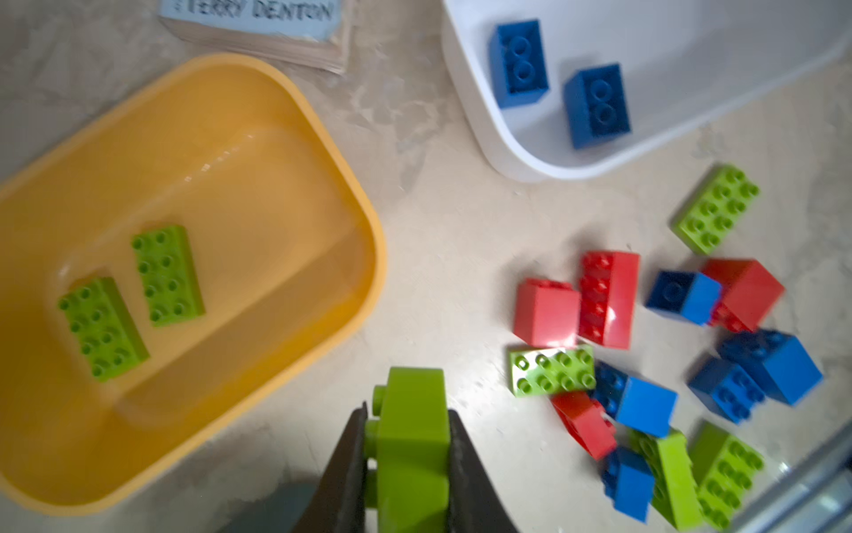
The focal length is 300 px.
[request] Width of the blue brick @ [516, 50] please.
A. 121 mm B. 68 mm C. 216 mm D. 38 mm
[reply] D.
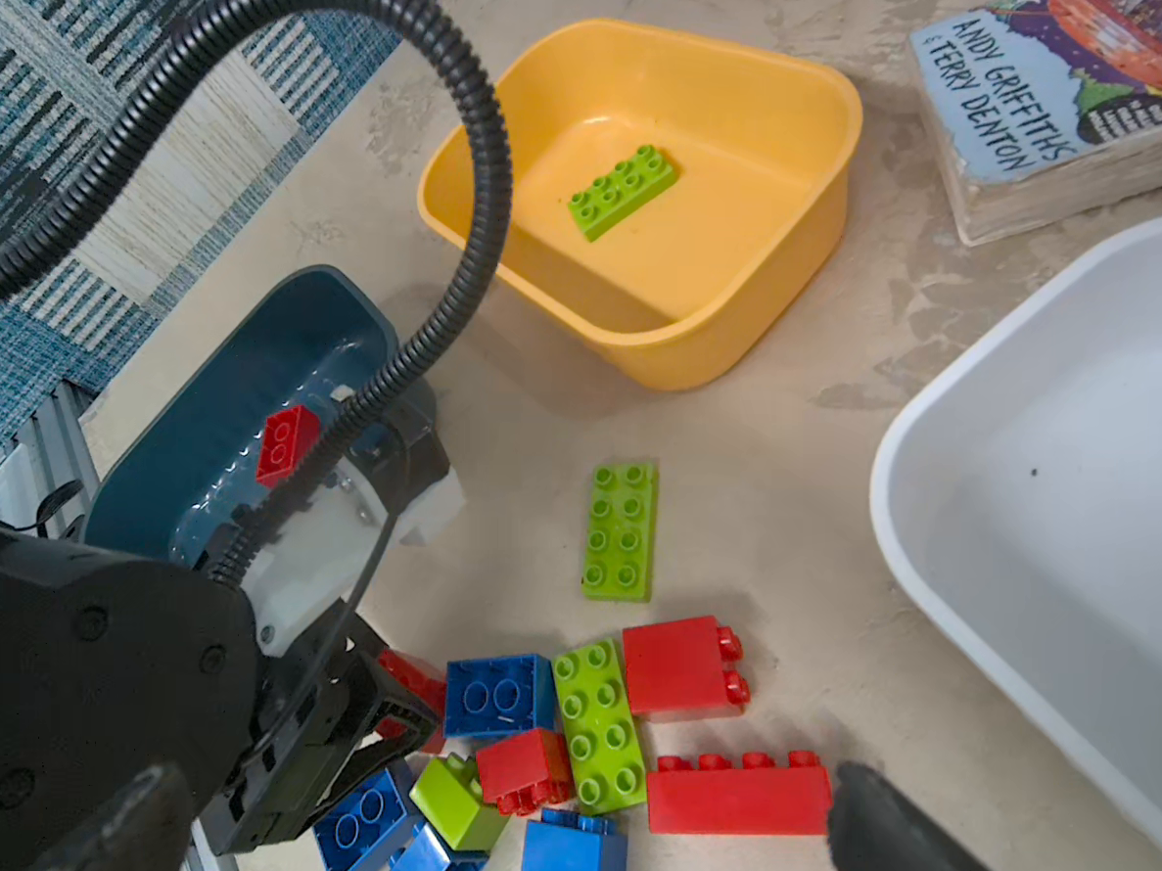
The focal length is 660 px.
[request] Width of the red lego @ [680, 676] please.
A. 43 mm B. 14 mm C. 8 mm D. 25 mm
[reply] A.
